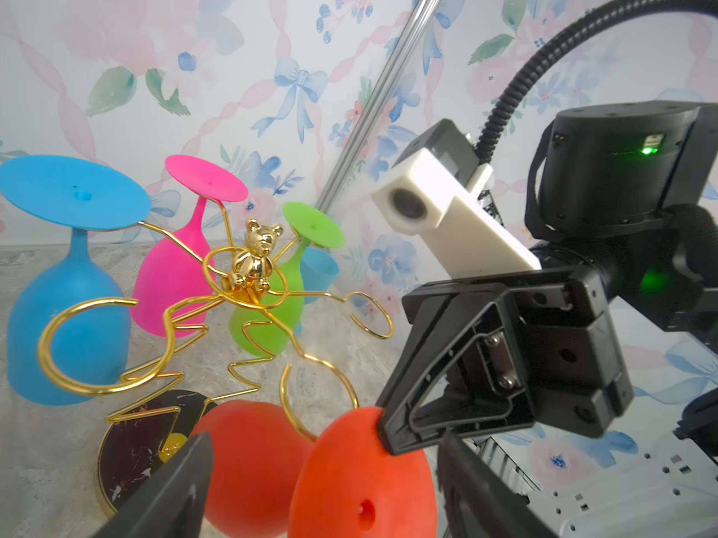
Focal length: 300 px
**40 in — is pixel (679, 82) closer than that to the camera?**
yes

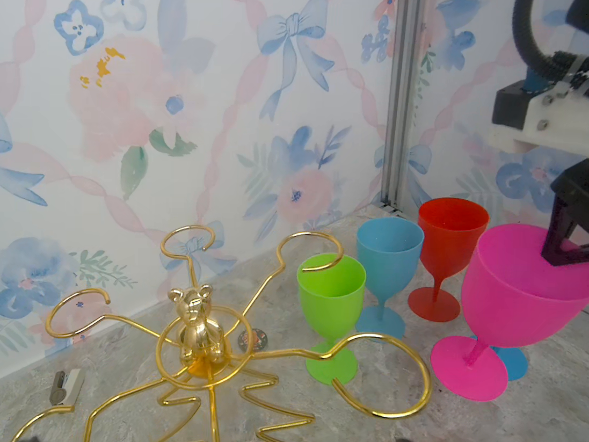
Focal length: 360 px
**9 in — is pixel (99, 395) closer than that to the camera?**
no

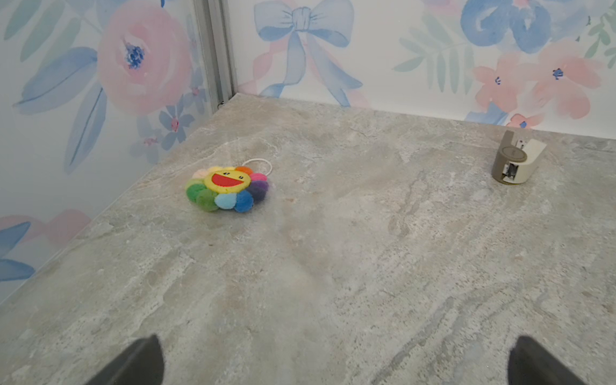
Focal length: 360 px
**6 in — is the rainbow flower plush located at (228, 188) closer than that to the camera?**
no

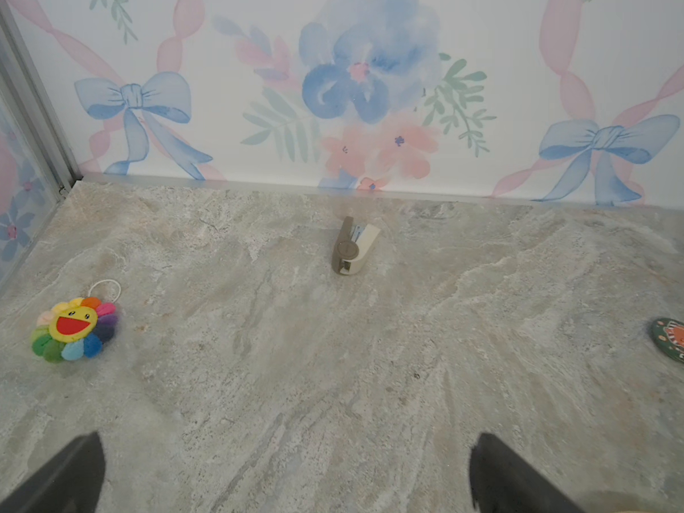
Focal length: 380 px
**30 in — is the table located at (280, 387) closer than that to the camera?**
yes

